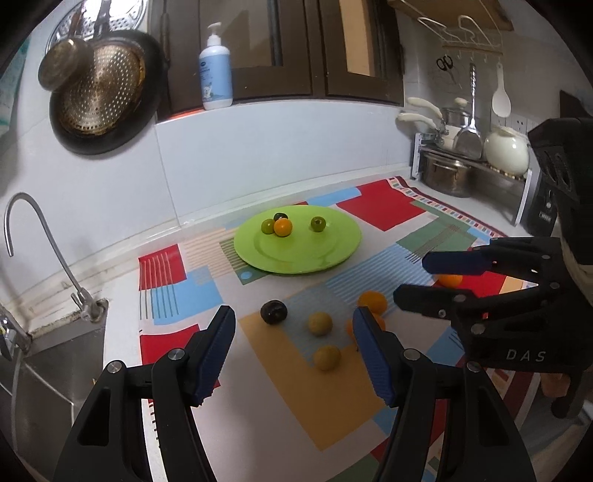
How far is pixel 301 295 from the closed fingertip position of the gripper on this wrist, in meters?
0.170

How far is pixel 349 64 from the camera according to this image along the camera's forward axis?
0.468 meters

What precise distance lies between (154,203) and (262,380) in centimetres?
35.2

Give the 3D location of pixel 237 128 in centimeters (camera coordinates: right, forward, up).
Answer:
(-10.5, 37.3, 23.0)

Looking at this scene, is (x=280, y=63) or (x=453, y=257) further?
(x=280, y=63)

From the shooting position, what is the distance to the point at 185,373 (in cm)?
6.6

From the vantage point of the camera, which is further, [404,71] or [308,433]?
[404,71]

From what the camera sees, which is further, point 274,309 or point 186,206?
point 186,206

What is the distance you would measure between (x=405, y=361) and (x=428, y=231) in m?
0.419

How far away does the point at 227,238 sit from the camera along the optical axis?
0.423 meters

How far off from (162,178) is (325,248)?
0.317 meters

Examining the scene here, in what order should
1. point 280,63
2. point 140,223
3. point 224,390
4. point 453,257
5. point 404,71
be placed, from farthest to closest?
1. point 404,71
2. point 280,63
3. point 140,223
4. point 224,390
5. point 453,257

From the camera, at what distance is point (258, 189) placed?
0.460m

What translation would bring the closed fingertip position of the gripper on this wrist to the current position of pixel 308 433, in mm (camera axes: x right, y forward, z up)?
(13, 22, -125)

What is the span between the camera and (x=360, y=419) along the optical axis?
0.520 feet

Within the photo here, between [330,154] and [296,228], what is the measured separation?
0.712 ft

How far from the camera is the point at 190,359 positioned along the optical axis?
0.237ft

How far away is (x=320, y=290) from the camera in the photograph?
303 millimetres

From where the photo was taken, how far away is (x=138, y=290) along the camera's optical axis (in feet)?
1.062

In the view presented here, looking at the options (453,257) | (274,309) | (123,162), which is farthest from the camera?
(123,162)

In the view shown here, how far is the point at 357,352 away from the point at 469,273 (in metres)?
0.142

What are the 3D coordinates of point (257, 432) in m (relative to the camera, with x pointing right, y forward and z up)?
(-0.033, 0.154, -0.162)

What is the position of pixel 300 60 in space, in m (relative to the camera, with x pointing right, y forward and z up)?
(0.015, 0.404, 0.458)

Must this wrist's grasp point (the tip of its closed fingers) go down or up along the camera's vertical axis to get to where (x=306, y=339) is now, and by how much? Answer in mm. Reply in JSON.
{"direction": "down", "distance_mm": 63}

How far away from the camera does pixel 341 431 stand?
151 mm

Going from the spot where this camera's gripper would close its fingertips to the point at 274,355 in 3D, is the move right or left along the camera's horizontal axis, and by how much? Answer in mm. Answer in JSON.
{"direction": "left", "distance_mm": 20}

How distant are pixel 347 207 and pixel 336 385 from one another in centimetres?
39.7
